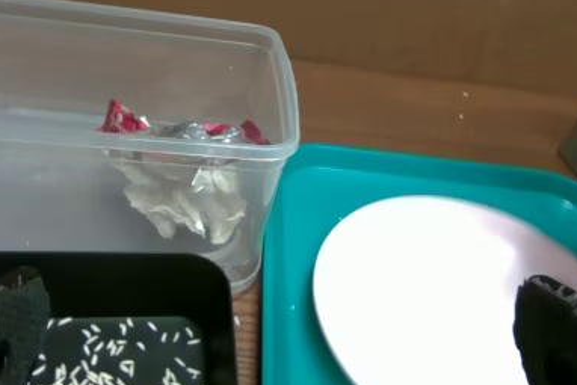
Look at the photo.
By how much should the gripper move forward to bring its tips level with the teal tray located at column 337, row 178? 28.0 cm
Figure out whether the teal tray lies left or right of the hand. right
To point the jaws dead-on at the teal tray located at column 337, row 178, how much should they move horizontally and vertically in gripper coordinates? 4.5 cm to the right and 15.2 cm down
